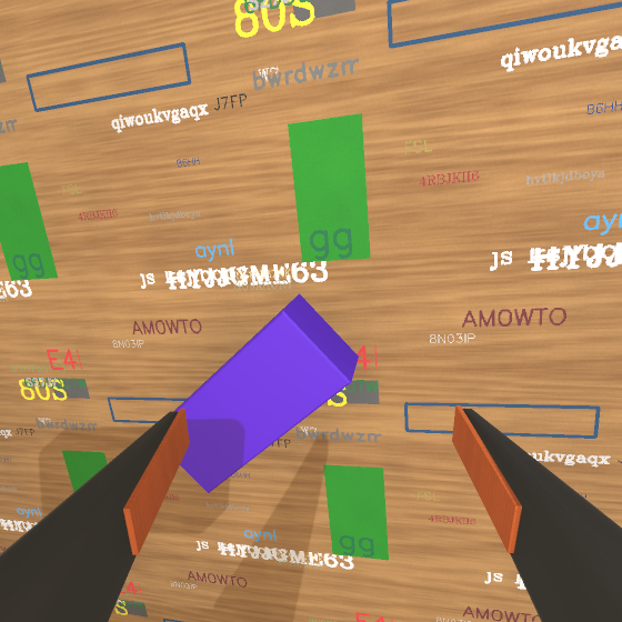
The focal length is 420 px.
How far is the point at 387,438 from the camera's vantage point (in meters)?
0.20

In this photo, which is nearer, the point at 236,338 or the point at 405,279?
the point at 405,279

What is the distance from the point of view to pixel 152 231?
7.67 inches

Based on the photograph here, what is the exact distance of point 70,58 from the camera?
18.0cm

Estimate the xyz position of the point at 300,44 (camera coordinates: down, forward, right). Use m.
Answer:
(-0.101, 0.159, -0.004)

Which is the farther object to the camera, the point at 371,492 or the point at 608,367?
the point at 371,492

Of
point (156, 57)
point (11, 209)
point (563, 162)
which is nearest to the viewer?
point (563, 162)

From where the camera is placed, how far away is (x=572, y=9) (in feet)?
0.45

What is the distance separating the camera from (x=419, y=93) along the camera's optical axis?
0.508 feet

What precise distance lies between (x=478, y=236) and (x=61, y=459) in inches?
10.26

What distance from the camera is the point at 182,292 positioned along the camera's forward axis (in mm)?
200

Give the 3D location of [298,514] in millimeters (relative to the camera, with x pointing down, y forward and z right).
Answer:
(109, 223, -7)

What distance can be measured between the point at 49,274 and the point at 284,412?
0.14 m

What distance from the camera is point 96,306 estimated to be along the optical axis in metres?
0.21

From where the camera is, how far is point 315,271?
0.18 metres

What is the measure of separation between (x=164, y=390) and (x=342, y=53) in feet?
0.58

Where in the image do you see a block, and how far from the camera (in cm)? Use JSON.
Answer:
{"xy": [264, 392], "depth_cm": 17.3}

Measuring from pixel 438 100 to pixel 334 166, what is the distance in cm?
4.4
